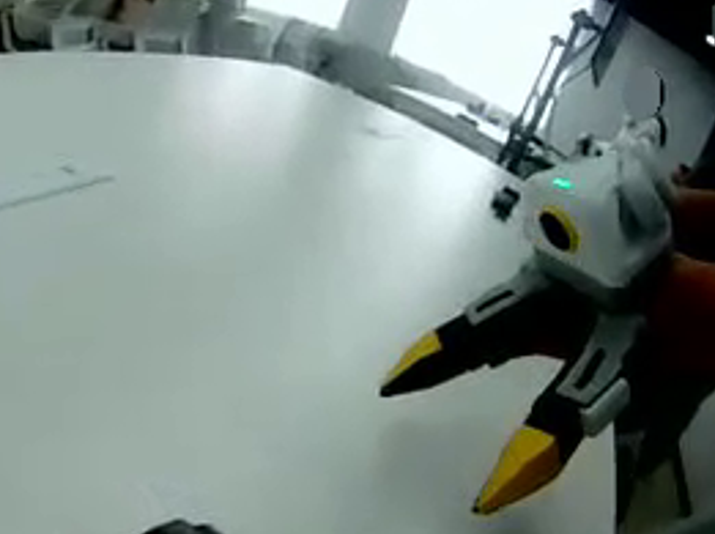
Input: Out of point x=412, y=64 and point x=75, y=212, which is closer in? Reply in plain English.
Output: Between point x=75, y=212 and point x=412, y=64, the nearer to the camera turns out to be point x=75, y=212.
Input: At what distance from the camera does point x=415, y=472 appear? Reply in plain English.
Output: Measured from the camera, point x=415, y=472 is 36.1 cm away.
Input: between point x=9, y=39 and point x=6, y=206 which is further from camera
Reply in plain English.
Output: Of point x=9, y=39 and point x=6, y=206, the one sitting further away is point x=9, y=39.
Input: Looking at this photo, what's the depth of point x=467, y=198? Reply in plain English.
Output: Point x=467, y=198 appears at a camera distance of 115.1 cm.
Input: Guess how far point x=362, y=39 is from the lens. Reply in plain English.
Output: Along the camera's viewing axis, point x=362, y=39 is 530.3 cm out.
